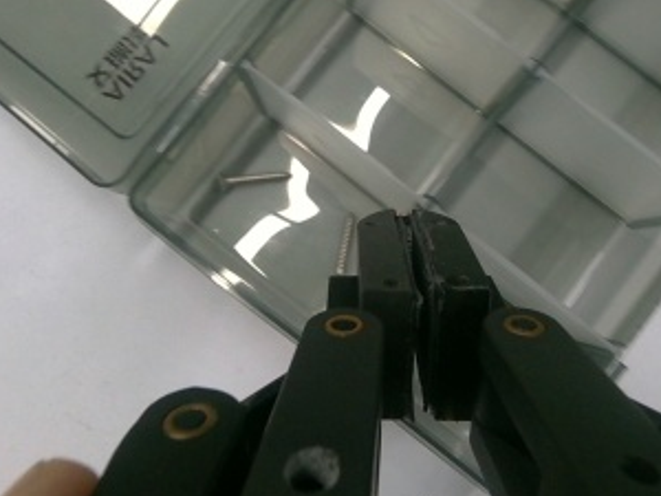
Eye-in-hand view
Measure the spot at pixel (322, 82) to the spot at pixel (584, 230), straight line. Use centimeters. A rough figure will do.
My estimate is 11 cm.
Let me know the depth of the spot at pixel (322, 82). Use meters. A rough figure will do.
0.17 m from the camera.
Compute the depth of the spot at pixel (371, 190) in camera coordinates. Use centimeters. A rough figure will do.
16 cm.
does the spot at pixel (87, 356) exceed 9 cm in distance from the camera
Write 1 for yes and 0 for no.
1
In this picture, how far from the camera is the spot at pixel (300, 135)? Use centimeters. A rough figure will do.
Roughly 16 cm from the viewpoint.
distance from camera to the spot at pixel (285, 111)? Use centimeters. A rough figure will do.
15 cm.
